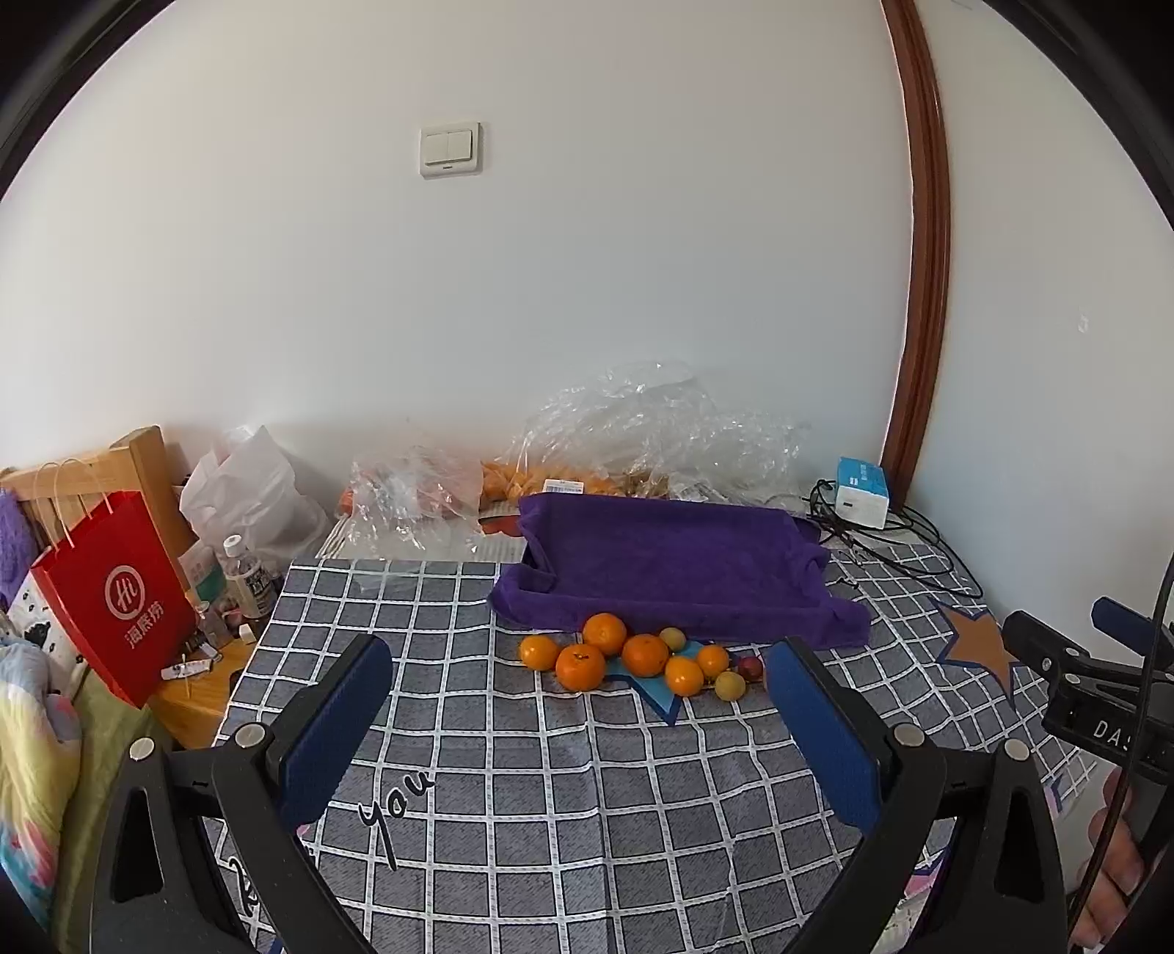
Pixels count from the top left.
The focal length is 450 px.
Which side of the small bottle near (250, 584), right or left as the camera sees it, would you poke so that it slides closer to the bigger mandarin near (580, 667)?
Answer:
left
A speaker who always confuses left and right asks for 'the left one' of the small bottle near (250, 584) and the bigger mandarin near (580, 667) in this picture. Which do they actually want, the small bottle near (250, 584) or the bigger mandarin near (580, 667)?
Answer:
the bigger mandarin
